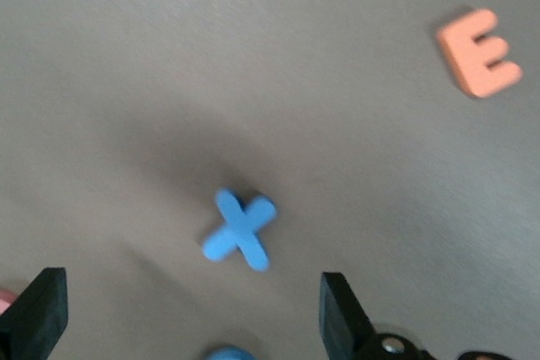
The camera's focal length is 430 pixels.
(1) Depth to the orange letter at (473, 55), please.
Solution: About 17.1 centimetres.
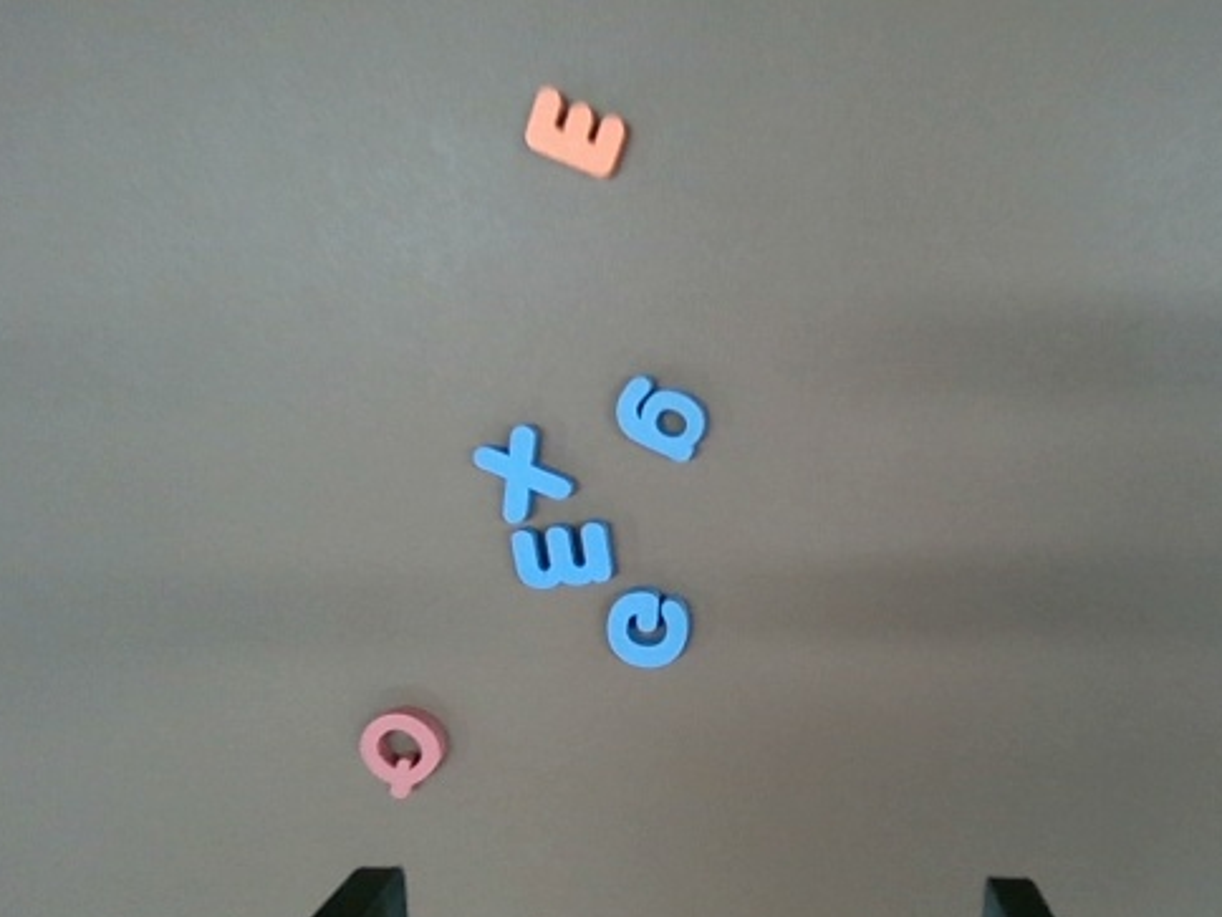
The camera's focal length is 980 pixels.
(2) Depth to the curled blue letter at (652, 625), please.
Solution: About 38.7 centimetres.
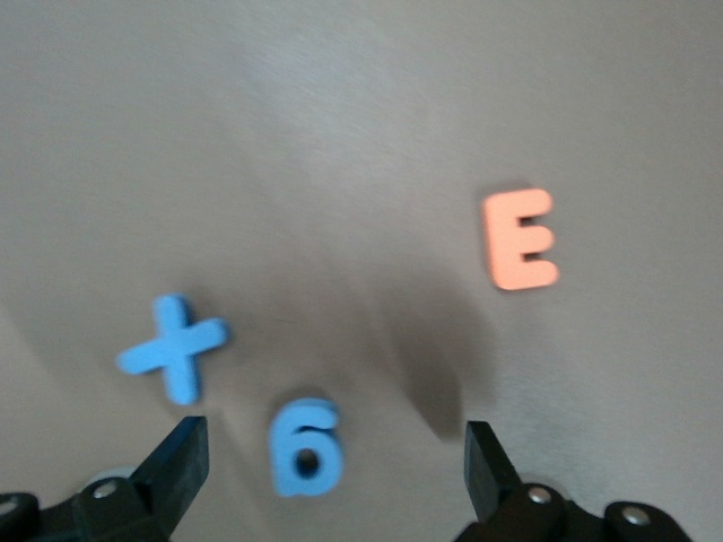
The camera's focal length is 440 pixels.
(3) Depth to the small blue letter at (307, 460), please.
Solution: About 15.9 centimetres.
